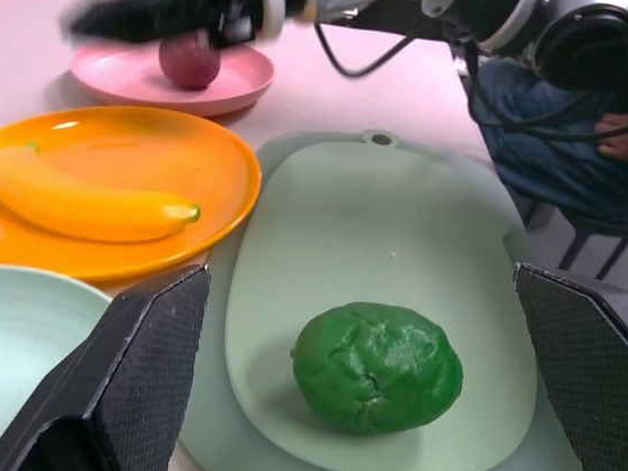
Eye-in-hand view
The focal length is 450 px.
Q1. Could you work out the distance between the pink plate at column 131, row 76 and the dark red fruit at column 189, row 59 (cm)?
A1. Estimated: 7.3 cm.

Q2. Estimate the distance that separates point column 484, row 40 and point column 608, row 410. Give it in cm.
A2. Looks like 29.4 cm.

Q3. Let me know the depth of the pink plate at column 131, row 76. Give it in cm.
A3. Close to 45.8 cm.

